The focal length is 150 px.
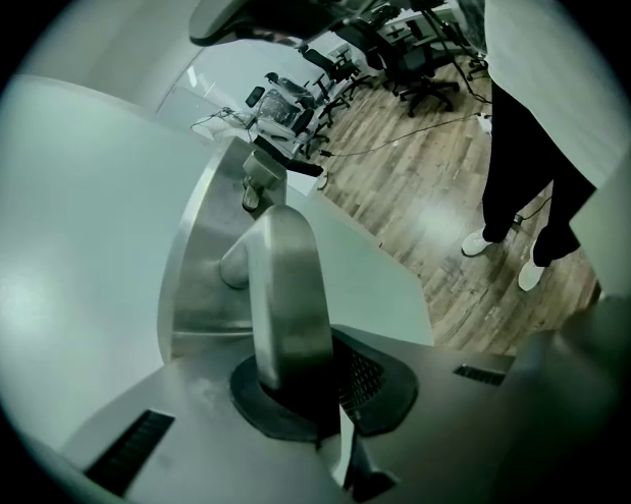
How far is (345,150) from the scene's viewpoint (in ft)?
5.547

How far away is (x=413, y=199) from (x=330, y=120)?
2.147 m

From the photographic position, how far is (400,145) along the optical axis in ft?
3.833

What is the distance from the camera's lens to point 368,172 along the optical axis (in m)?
1.356

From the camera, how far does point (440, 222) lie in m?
0.832

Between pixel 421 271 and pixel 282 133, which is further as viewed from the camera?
pixel 282 133

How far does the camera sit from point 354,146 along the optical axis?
5.234 feet

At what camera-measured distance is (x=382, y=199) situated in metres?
1.182

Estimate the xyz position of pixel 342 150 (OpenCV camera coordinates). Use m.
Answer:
(0.338, -1.300, 1.730)

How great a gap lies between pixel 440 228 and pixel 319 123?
93.62 inches

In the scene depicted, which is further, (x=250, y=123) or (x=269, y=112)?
(x=269, y=112)

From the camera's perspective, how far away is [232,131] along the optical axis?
3.621 ft

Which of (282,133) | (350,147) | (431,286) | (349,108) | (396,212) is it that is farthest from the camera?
(349,108)

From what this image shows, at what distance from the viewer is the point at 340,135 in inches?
72.73

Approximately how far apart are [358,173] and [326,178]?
1.513 feet

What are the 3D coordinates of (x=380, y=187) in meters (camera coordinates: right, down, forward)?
(0.567, -0.558, 1.220)

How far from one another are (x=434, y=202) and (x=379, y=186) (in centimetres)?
49.3

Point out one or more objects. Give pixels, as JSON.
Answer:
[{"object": "steel lever", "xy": [285, 295]}]
